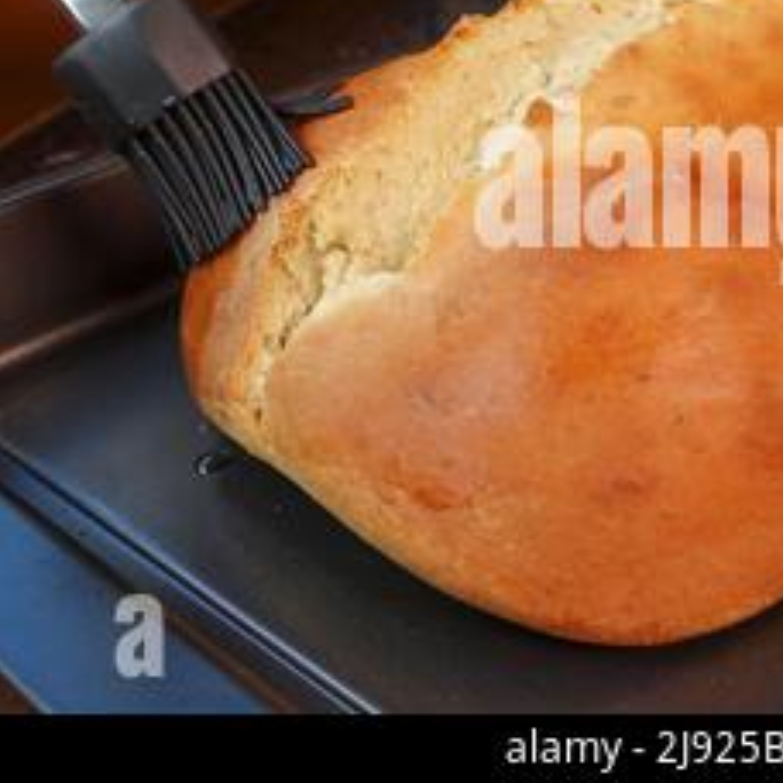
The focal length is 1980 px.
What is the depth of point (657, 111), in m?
0.546
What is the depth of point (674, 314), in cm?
51.2
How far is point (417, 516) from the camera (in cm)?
50.1
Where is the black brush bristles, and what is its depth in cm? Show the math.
Location: (183, 121)
Endpoints: (111, 18), (252, 221)
Size in pixels = √((252 - 111)² + (221 - 18)²) = 247 px
Physical size ≈ 6.9 cm
Distance from the camera = focal length × physical size / size in pixels = 1980 × 6.9 / 247 = 55.3 cm
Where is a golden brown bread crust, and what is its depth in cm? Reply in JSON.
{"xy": [664, 352], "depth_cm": 50.7}
